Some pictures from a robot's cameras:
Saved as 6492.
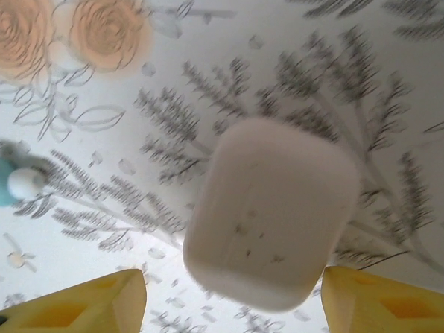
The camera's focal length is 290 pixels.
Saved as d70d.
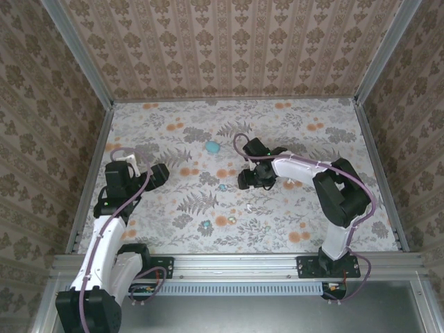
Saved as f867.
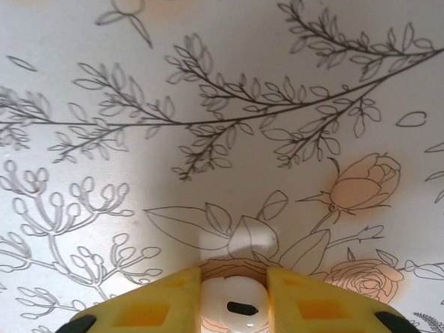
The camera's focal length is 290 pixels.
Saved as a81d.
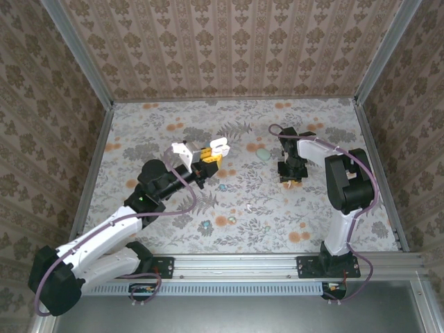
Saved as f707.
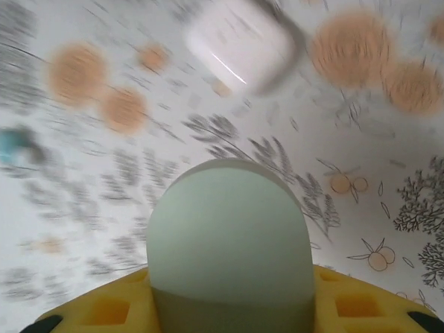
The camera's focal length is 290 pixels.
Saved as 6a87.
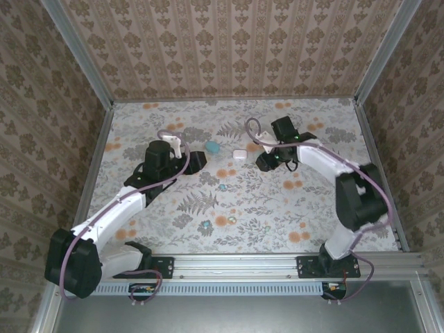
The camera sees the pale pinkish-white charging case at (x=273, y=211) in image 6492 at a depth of 8 centimetres.
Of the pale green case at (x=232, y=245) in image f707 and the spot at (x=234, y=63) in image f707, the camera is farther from the spot at (x=234, y=63) in image f707.
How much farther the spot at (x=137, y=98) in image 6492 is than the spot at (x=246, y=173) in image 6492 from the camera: 2 centimetres.
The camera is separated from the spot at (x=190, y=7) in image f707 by 18 centimetres.
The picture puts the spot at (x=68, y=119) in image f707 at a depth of 19 centimetres.
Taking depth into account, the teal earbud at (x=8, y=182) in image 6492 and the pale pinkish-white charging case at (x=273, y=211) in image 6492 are 10 centimetres apart.
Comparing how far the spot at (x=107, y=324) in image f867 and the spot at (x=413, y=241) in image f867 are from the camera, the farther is the spot at (x=413, y=241) in image f867.
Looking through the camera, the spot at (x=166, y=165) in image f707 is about 18 centimetres away.
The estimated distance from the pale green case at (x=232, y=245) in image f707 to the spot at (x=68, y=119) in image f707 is 17 centimetres.
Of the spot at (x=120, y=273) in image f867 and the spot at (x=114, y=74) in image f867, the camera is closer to the spot at (x=114, y=74) in image f867.
